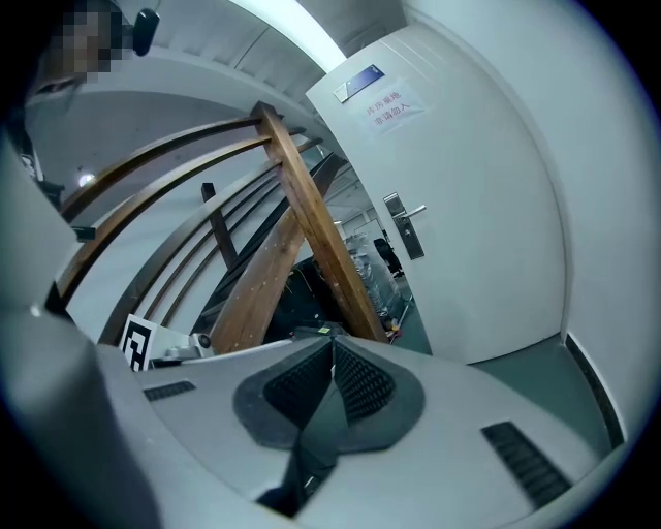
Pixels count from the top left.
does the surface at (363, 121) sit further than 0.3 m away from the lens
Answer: yes
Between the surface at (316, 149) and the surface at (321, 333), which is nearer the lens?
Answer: surface at (321, 333)
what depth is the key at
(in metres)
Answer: not found
